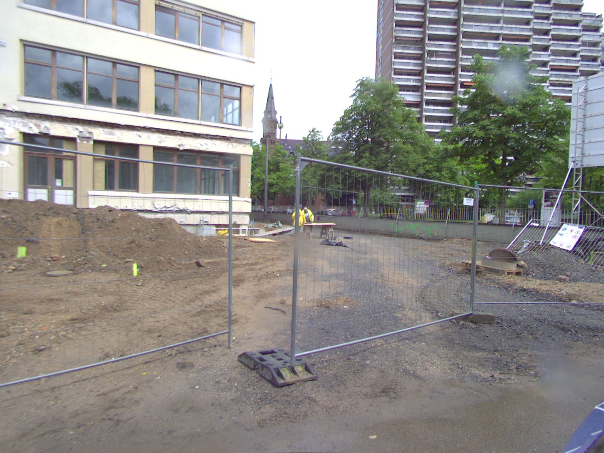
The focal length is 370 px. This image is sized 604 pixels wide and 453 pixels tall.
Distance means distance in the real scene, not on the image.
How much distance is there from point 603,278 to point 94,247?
12750 millimetres

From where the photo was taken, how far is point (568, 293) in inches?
274

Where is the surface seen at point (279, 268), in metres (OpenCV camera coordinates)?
(-0.60, 1.08, 10.09)

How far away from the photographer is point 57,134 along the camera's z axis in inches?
736

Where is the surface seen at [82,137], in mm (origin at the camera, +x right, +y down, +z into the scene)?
(-11251, -4414, 19322)

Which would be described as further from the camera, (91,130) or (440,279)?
(91,130)

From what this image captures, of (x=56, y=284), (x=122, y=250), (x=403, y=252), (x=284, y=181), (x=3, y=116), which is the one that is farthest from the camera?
(x=284, y=181)

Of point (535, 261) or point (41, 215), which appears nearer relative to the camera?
point (535, 261)

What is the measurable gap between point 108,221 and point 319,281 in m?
6.73

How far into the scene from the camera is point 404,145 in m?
29.2

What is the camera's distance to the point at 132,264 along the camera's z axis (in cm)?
931

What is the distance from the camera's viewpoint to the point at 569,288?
7501 mm

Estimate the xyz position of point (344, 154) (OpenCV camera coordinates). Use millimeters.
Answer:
(3541, -5771, 31183)

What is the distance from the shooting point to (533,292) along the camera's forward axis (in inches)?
287

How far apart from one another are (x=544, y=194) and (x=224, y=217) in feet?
100

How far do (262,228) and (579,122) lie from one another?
17.2m

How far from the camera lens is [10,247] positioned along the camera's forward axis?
9.60m

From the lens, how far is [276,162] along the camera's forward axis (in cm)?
5108

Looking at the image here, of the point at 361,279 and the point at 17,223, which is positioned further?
the point at 17,223

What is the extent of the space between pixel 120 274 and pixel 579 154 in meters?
17.1

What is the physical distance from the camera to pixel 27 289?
20.4ft

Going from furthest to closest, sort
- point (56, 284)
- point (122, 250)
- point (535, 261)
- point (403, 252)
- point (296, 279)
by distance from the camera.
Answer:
point (403, 252) → point (122, 250) → point (535, 261) → point (296, 279) → point (56, 284)

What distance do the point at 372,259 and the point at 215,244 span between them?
17.1 ft
